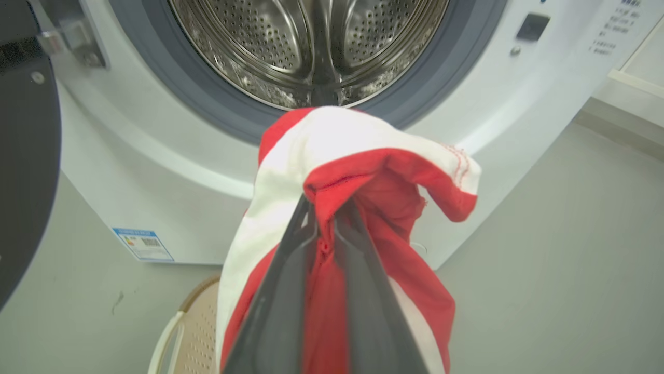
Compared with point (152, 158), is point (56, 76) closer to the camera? Yep.
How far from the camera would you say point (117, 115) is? 27.8cm.
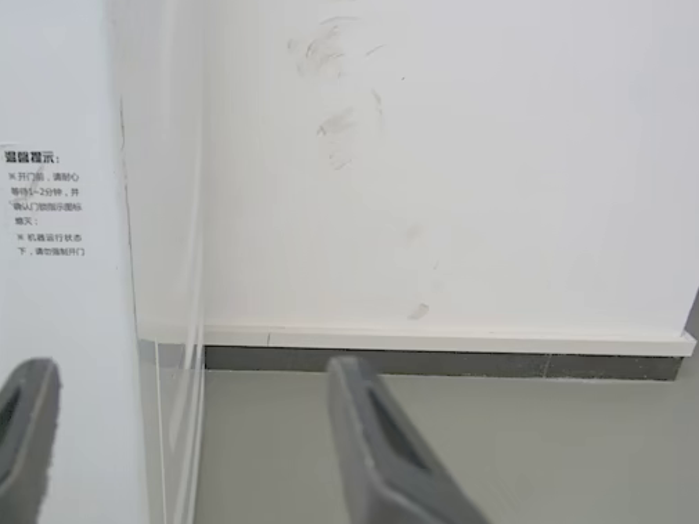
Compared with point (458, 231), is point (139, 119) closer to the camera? Yep.
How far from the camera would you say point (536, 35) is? 85.5cm.
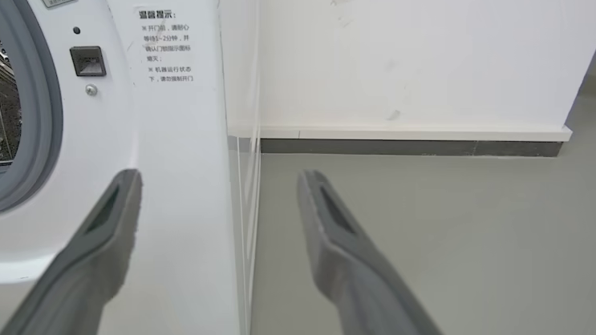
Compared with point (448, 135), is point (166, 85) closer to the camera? Yep.
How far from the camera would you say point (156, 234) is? 33.2cm.
